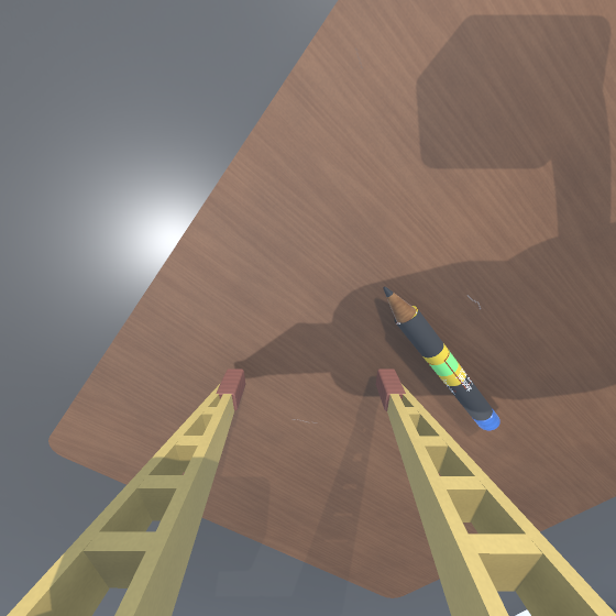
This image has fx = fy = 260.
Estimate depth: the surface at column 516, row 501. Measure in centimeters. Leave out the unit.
17.0
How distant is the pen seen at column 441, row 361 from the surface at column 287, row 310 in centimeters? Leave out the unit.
7.0
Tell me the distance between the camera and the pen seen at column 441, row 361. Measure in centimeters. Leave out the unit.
11.1
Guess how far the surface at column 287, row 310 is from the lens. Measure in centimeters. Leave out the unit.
11.2
